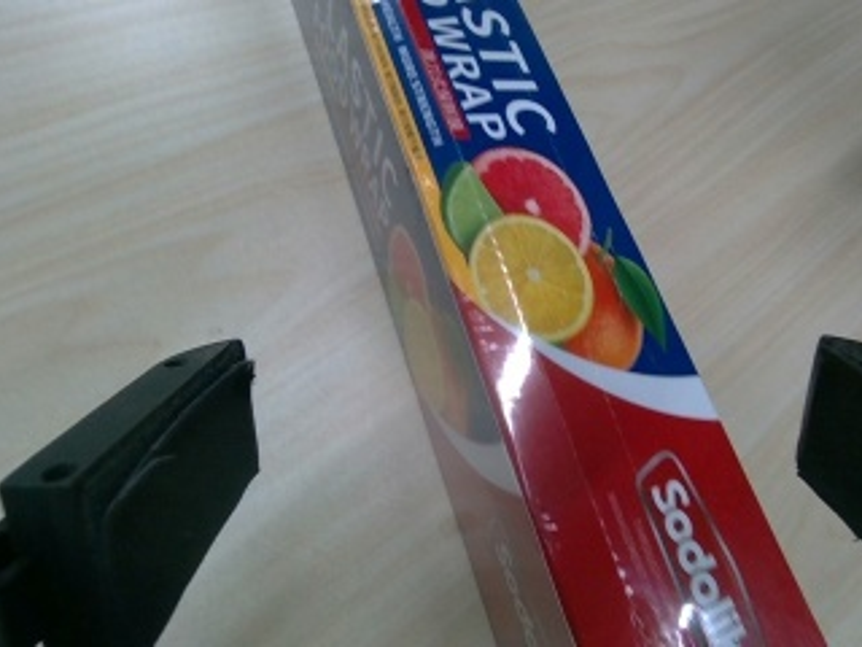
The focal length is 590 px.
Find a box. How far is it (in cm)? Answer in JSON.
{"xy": [626, 553], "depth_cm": 11.6}
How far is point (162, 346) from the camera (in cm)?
15.8
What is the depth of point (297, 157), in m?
0.193
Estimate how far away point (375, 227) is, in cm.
17.7
